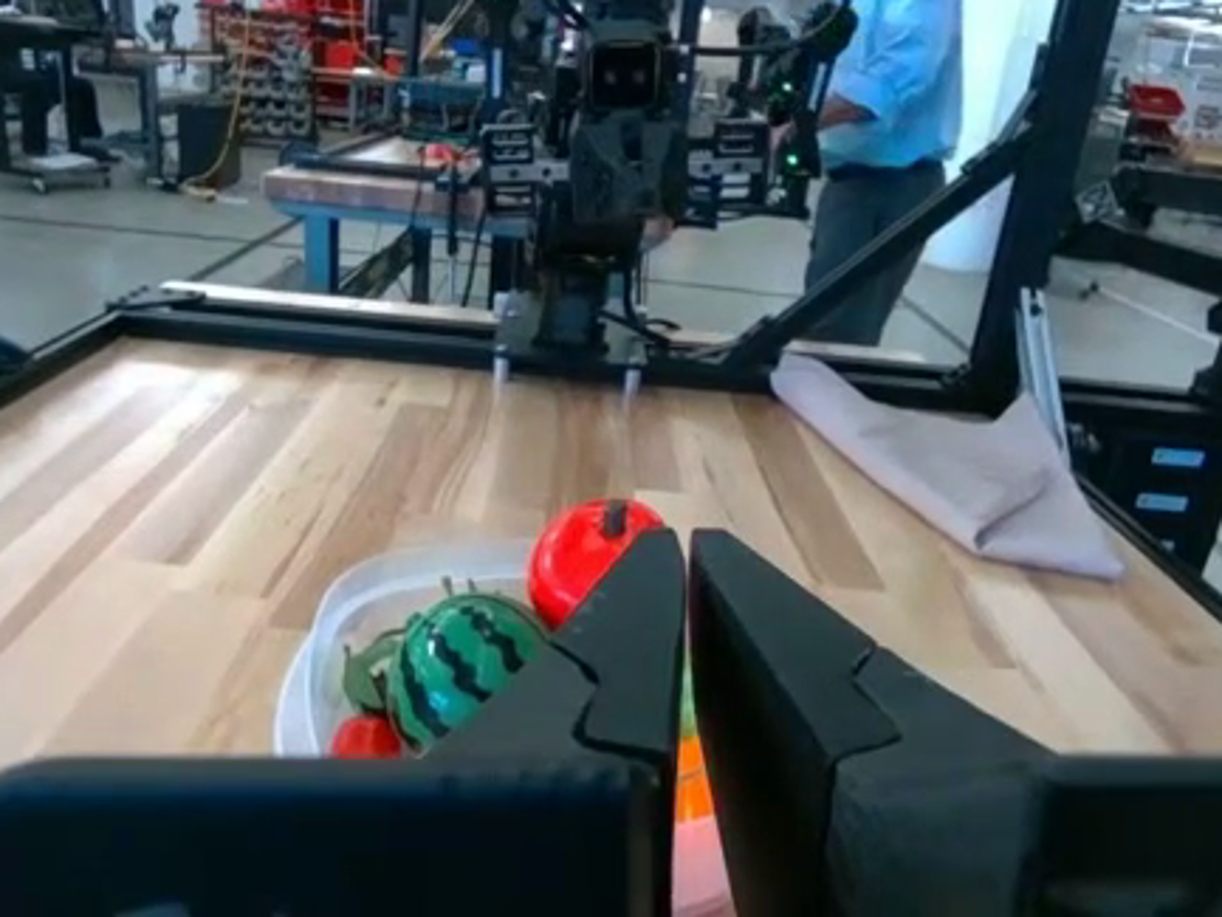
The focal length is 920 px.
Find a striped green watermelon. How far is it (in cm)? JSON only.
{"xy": [475, 639], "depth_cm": 30.4}
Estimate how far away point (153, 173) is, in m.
4.93
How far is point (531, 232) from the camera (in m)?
0.74
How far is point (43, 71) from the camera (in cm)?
463.9
